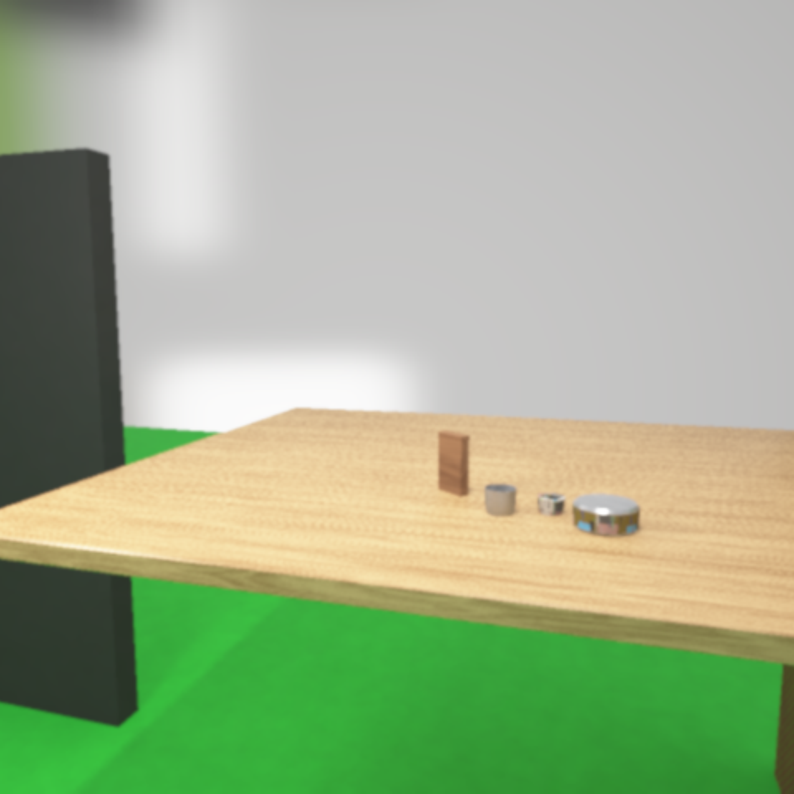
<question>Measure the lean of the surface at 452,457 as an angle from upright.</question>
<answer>0 deg</answer>
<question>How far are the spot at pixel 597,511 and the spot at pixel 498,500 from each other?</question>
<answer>5.4 inches</answer>
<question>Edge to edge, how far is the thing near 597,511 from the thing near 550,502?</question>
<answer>1.0 inches</answer>
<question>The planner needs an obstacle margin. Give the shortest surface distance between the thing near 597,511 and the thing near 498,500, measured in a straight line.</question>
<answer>3.1 inches</answer>
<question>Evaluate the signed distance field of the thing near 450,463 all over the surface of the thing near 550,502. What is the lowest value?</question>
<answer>4.7 inches</answer>
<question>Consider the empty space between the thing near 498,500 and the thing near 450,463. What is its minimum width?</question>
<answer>2.9 inches</answer>
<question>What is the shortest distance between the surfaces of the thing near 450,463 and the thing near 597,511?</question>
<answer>7.2 inches</answer>
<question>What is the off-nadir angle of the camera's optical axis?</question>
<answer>82 deg</answer>
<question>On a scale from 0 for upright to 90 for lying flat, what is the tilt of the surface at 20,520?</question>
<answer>90 deg</answer>
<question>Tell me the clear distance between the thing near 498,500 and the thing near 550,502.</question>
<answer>1.2 inches</answer>
